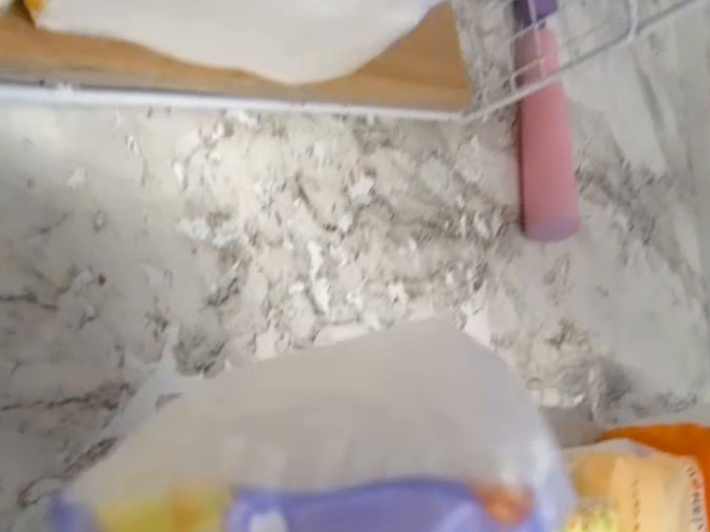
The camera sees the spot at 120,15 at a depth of 6.5 in.
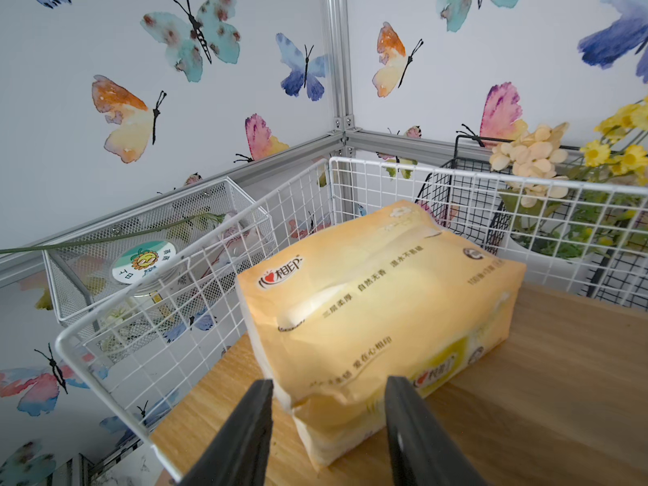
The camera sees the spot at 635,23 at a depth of 11.5 in.
